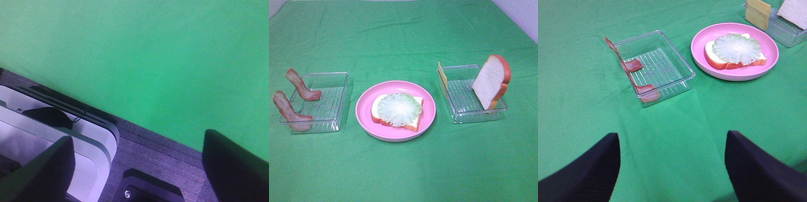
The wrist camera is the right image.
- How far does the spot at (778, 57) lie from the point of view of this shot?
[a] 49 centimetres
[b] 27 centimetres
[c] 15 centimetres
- [a] 49 centimetres
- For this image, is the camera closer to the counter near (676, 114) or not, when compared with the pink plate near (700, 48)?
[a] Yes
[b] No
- [a] Yes
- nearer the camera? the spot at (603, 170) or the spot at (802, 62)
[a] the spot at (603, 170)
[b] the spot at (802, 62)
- [a] the spot at (603, 170)
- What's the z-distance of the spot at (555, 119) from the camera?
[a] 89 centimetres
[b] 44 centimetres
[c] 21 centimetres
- [b] 44 centimetres
